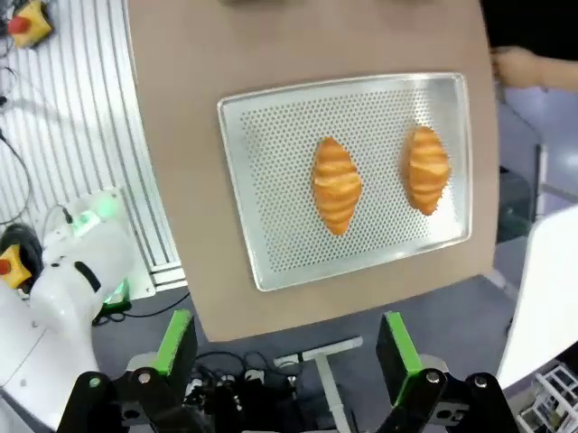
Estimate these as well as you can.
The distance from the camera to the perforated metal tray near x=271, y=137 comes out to 0.463 metres.
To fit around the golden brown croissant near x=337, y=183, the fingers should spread 0.071 metres.
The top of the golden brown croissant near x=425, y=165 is 0.053 metres above the table.
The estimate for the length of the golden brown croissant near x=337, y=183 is 0.141 metres.
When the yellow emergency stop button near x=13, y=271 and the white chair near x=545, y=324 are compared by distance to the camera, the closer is the yellow emergency stop button.
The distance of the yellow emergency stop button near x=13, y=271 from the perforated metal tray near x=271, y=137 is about 0.625 metres.
